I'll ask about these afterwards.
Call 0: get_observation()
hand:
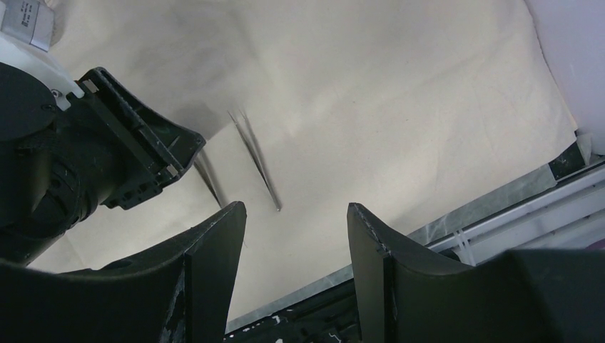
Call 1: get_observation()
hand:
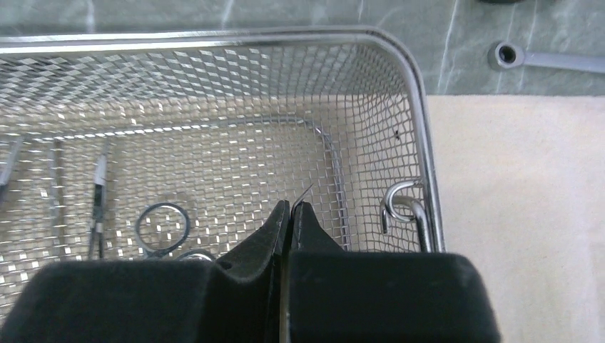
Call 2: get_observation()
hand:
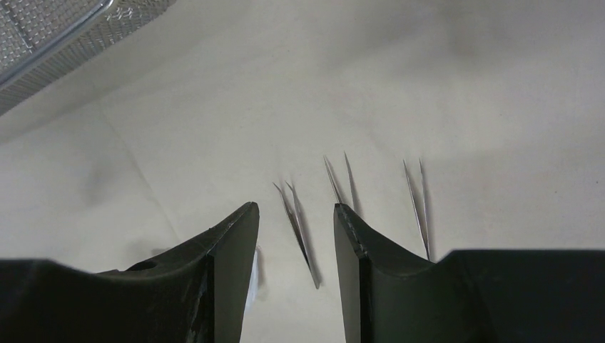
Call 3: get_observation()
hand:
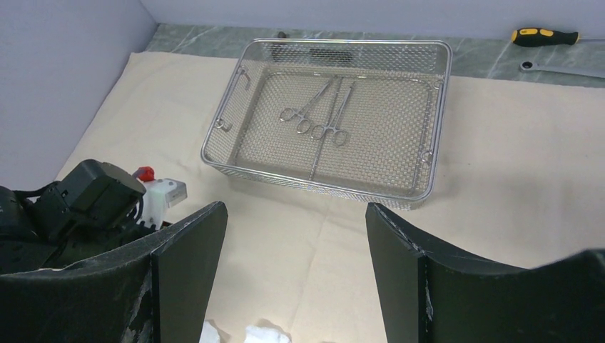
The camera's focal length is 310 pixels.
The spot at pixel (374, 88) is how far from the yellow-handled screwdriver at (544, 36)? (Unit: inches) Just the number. 10.1
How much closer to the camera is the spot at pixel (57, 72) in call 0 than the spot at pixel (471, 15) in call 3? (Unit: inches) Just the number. 11.1
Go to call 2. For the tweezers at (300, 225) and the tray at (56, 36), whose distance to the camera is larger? tweezers
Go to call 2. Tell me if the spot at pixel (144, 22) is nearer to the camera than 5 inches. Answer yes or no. No
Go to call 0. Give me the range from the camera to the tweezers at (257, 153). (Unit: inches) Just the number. 13.2
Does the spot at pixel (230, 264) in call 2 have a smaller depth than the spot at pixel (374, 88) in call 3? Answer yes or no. Yes
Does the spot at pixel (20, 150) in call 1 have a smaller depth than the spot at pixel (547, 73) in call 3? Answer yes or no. Yes
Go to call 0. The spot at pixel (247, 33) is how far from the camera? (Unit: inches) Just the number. 12.6
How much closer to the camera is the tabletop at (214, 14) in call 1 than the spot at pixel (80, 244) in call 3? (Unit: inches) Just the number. 5.2
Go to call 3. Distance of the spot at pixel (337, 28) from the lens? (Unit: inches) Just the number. 23.6
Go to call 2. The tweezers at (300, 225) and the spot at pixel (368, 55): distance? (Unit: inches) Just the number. 6.1
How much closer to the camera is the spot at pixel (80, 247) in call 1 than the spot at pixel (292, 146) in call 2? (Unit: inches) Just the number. 3.9
